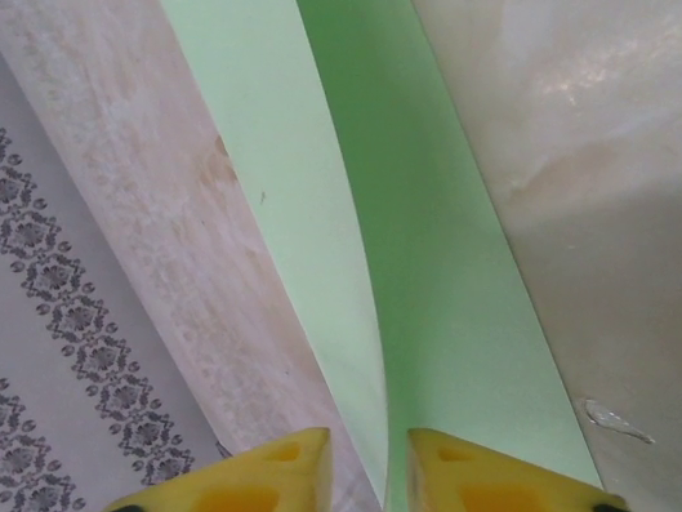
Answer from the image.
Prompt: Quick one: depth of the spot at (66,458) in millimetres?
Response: 639

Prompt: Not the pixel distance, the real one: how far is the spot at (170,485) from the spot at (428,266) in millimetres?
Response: 61

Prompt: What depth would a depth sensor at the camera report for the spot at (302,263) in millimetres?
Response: 165

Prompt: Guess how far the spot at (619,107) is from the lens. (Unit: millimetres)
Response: 63

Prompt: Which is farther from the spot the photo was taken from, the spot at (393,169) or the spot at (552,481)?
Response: spot at (393,169)

